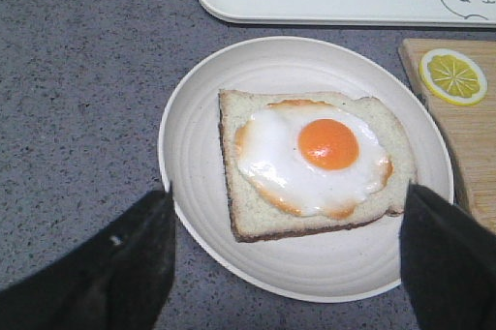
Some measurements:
Answer: to be horizontally centred in the photo, the round white plate at (347, 264) moves left.
In the photo, the bread appears, relative to the round white plate at (347, 264), more to the left.
